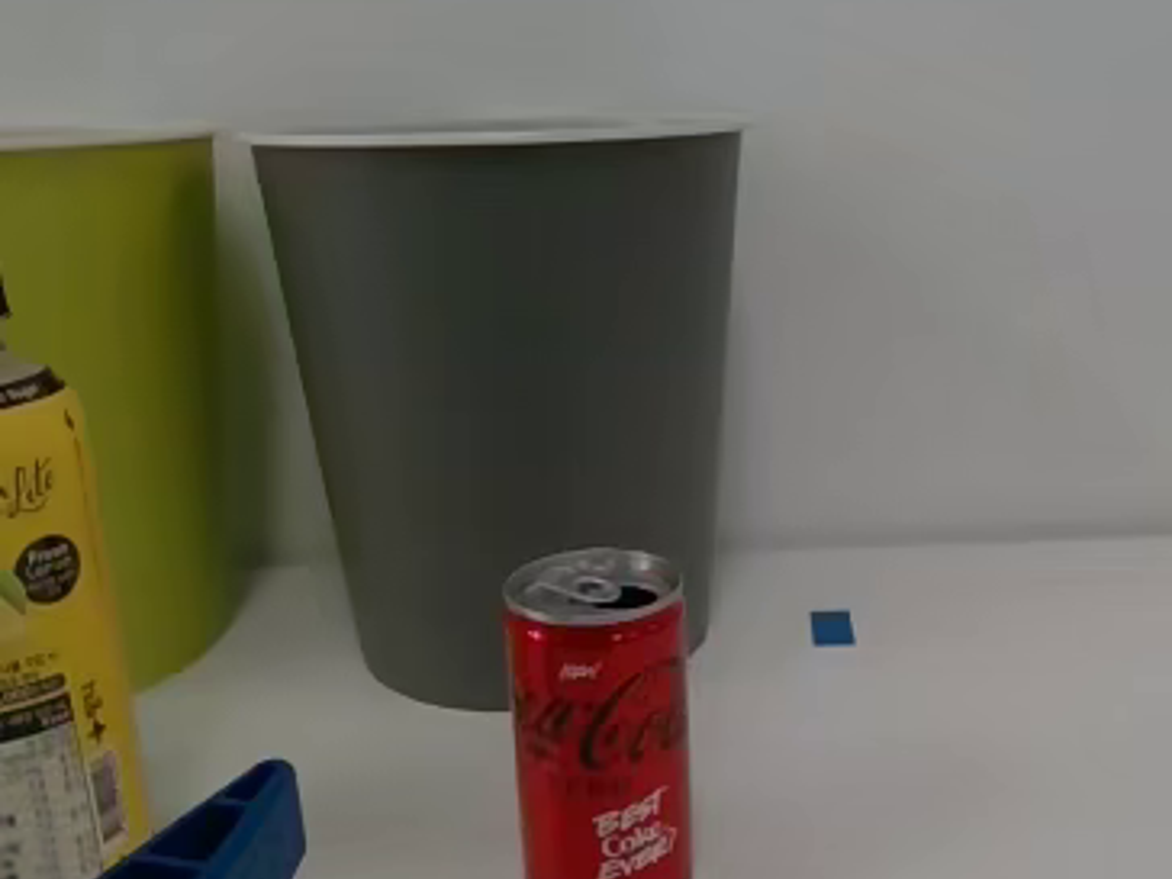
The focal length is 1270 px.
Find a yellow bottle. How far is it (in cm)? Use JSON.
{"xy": [49, 677], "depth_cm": 35.8}
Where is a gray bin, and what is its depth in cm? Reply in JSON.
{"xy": [500, 400], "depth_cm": 47.3}
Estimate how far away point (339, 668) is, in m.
0.552
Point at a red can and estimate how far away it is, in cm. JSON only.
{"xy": [600, 742], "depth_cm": 35.9}
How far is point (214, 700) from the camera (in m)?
0.523
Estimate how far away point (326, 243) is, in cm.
45.9
